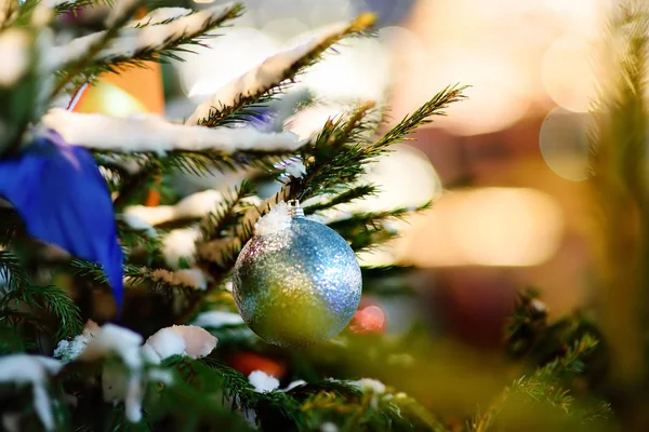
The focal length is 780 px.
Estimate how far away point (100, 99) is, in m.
0.63
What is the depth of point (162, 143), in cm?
39.6
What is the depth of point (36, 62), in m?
0.36
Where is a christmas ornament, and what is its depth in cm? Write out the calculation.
Location: (295, 280)
Edge pixels: (277, 204), (313, 342)
Apparent span = sqrt((313 - 277)^2 + (342 - 204)^2) = 143 px
Physical span: about 8.2 cm
Depth = focal length * physical span / apparent span = 780 * 8.2 / 143 = 44.7 cm
